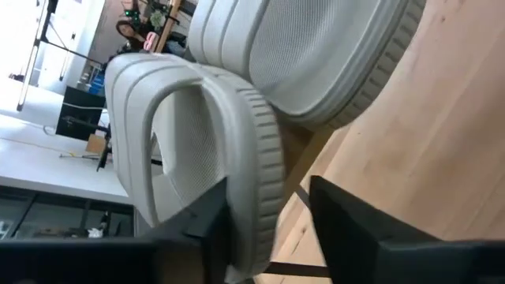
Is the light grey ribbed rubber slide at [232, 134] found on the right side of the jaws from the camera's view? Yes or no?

No.

